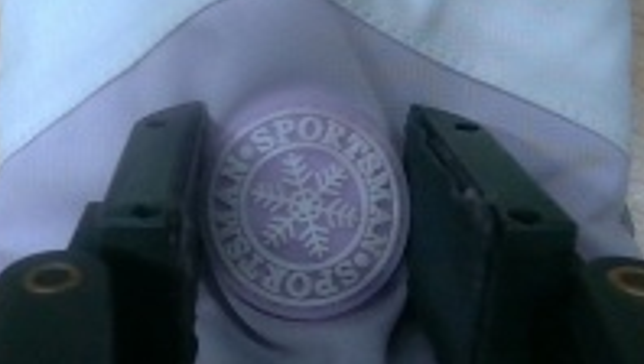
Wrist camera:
### Estimate how far from the lens point (378, 326) is.
~9.2 cm

### Estimate how far from the lens the round snowflake badge at (310, 212) is.
~9.1 cm

### Estimate how far from the lens point (499, 268) is.
~7.4 cm

### Estimate how far from the lens point (466, 235) is.
~7.8 cm

### Estimate how far from the lens point (99, 307) is.
~6.3 cm

### Estimate how far from the lens point (372, 186) is.
~9.2 cm

### Seen from the camera, which is farther off, point (528, 203) or point (388, 30)?
Point (388, 30)

### How far would I have to move to get from point (499, 268) to the round snowflake badge at (310, 212) in a straight line?
~2.6 cm

